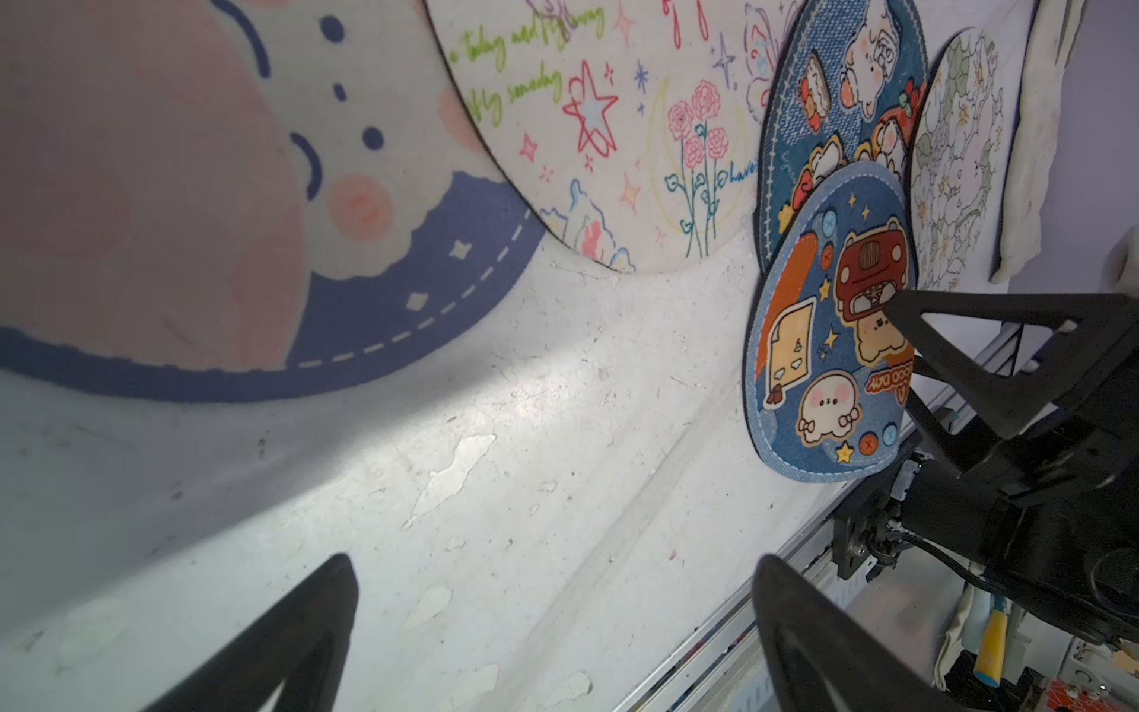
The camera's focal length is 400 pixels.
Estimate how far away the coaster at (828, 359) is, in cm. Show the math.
Physical span ≈ 18.9 cm
Opposite edges: (822, 482), (838, 168)
Span in pixels = √((838 - 822)² + (482 - 168)²) = 314 px
Depth = focal length · physical span / span in pixels = 400 · 18.9 / 314 = 24.1 cm
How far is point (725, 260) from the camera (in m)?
0.184
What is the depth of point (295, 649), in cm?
7.2
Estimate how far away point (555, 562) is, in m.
0.167
